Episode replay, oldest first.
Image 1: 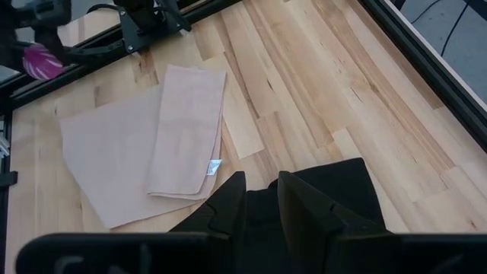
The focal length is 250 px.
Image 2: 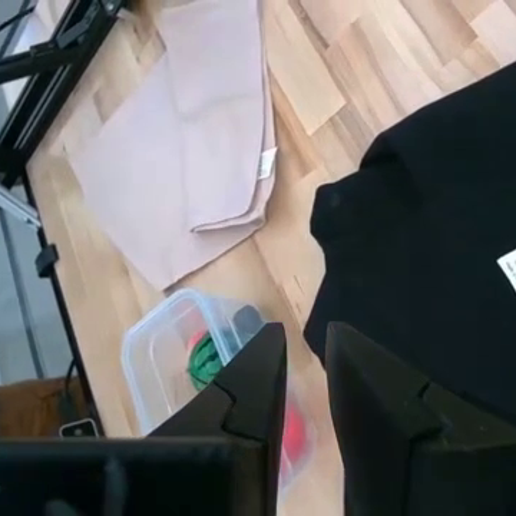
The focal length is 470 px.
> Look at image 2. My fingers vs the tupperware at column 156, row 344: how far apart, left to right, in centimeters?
Left: 11.5 cm
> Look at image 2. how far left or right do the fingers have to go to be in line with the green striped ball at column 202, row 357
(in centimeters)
Left: 6.5 cm
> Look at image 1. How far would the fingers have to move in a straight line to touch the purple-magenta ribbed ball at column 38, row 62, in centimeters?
42.9 cm
